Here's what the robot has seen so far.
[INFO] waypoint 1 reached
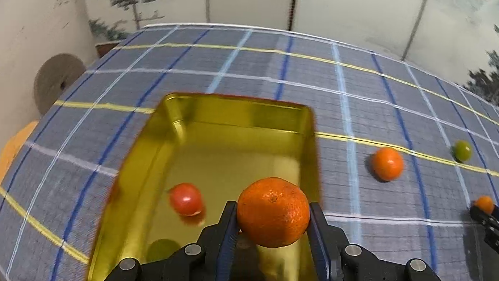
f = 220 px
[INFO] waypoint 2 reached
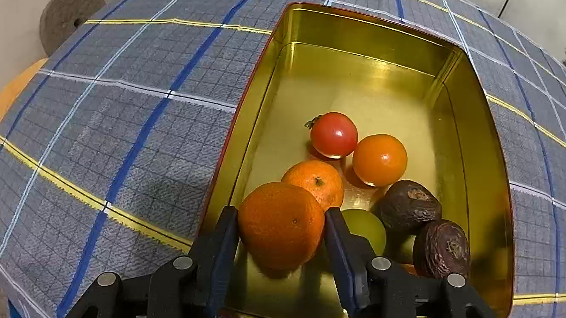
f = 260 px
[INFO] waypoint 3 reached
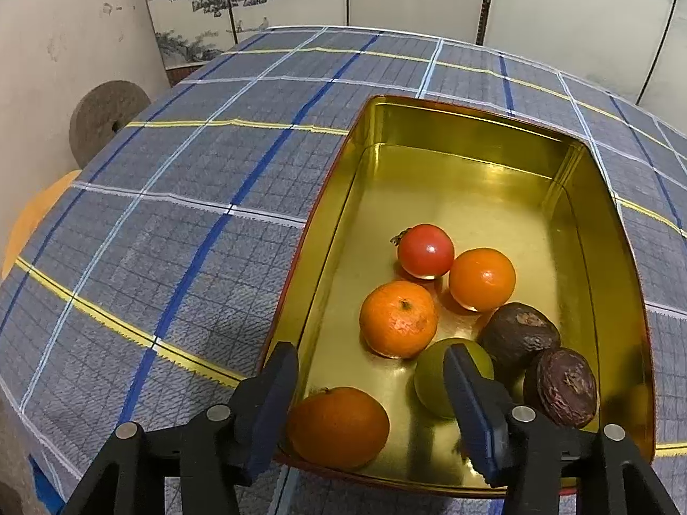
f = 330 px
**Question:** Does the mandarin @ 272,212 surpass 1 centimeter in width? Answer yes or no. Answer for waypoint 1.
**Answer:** yes

